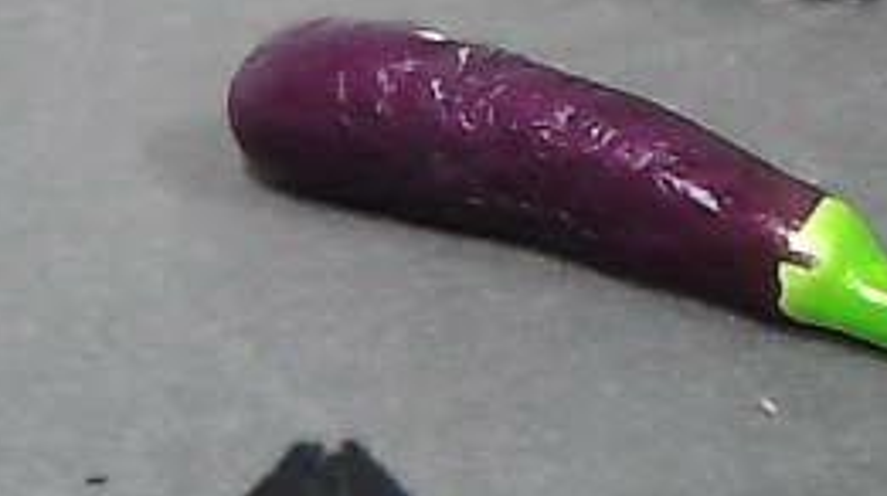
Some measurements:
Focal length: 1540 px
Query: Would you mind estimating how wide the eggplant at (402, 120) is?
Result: 3.7 centimetres
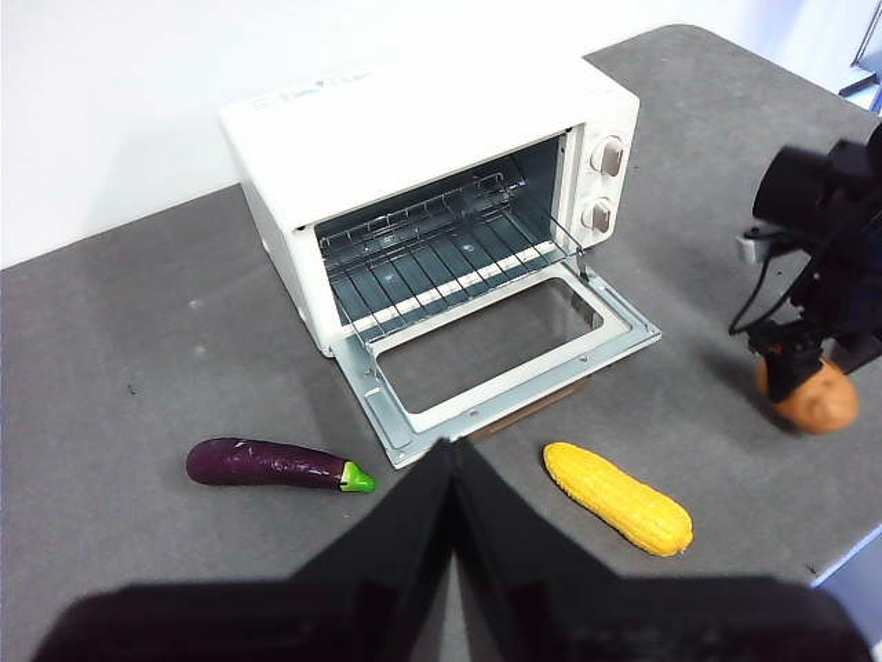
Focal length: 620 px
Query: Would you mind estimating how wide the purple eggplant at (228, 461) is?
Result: 3.4 centimetres
